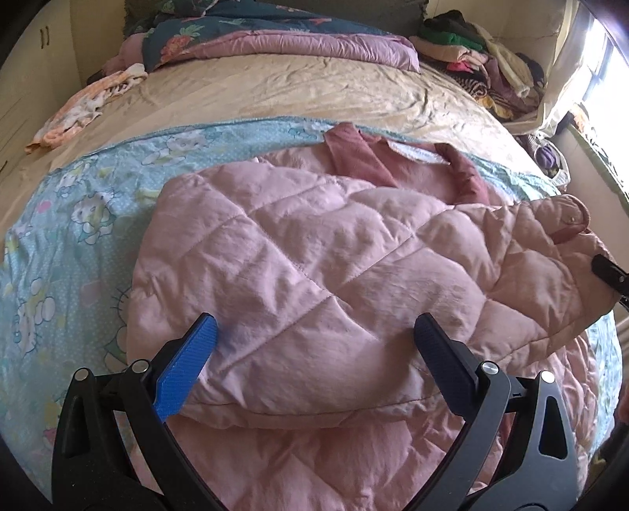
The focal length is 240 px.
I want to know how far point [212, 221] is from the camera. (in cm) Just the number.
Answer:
14.6
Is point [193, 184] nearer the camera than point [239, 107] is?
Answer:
yes
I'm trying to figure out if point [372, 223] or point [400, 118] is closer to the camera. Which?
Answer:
point [372, 223]
